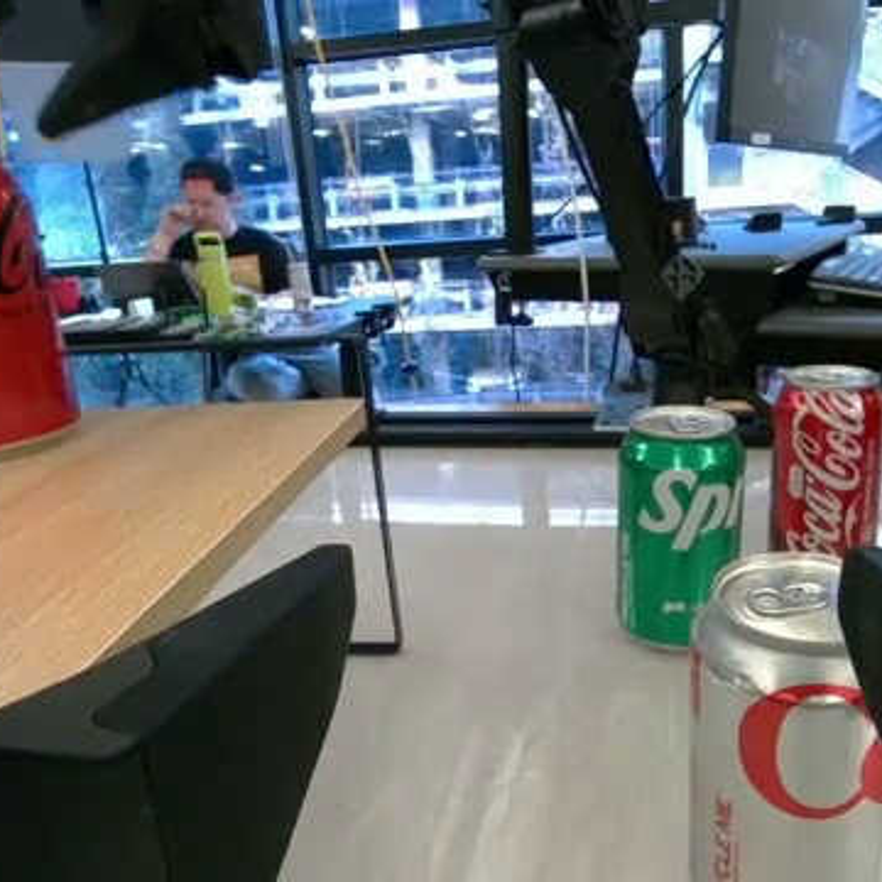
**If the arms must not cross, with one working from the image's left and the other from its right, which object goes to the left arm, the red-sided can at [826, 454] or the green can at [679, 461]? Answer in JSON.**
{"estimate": "the green can"}

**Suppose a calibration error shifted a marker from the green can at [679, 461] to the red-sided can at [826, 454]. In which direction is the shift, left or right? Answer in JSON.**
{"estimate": "right"}

